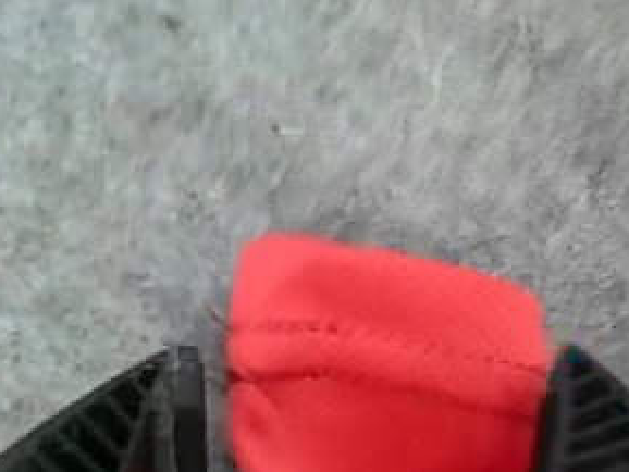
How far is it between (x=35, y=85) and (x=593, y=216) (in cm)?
8.1

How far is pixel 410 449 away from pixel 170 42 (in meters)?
0.060

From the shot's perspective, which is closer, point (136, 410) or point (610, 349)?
point (136, 410)

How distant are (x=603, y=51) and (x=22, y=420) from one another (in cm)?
9.5

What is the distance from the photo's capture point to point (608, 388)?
12.2 centimetres

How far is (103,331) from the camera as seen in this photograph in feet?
0.434

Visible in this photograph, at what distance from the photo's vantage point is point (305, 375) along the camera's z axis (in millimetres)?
127

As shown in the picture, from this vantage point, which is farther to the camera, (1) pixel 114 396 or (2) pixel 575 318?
(2) pixel 575 318

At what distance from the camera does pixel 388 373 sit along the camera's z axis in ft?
0.418

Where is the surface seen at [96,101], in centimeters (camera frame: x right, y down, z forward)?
(-2.8, -1.7, 12.5)

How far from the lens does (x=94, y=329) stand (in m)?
0.132

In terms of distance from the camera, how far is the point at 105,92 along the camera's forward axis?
12.5 centimetres

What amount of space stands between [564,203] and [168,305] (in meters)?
0.059

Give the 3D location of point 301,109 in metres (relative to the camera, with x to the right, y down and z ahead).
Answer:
(-0.002, -0.017, 0.133)

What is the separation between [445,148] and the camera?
140 millimetres

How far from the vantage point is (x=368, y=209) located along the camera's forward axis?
0.454ft

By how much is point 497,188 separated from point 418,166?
0.012 metres

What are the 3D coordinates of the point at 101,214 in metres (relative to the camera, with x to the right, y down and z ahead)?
(-0.028, -0.003, 0.128)

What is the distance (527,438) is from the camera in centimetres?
13.0

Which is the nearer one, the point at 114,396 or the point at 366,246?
the point at 114,396

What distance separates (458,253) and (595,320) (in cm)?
2.5
